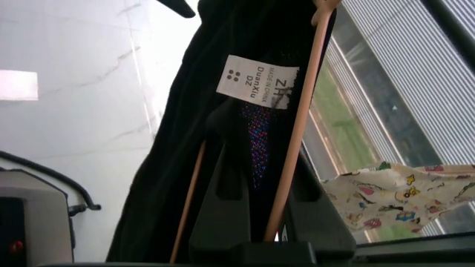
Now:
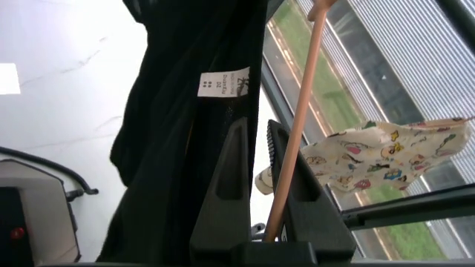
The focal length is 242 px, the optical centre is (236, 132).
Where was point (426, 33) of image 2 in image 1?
[439, 68]
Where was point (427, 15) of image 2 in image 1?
[440, 50]
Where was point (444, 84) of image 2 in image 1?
[457, 120]
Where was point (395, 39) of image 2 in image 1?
[408, 72]
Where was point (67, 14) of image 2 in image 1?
[89, 31]
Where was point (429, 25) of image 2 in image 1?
[442, 61]
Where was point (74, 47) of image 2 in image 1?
[92, 63]
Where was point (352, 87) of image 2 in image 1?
[363, 117]
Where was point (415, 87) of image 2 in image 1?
[427, 121]
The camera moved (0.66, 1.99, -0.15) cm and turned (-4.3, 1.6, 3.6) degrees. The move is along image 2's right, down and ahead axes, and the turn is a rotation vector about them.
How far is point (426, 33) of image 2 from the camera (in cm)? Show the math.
Match in image 1: (439, 68)
Lens distortion: small
Without the rotation = (439, 68) rotated by (4.3, -1.6, -3.6) degrees = (428, 37)
Shift in y = 37 − 33 = 4 px, too small to triangulate
Depth by eye ≈ 101.8 cm
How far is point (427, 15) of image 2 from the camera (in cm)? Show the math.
Match in image 1: (440, 50)
Lens distortion: small
Without the rotation = (440, 50) rotated by (4.3, -1.6, -3.6) degrees = (429, 19)
Shift in y = 19 − 15 = 4 px, too small to triangulate
Depth by eye ≈ 100.8 cm
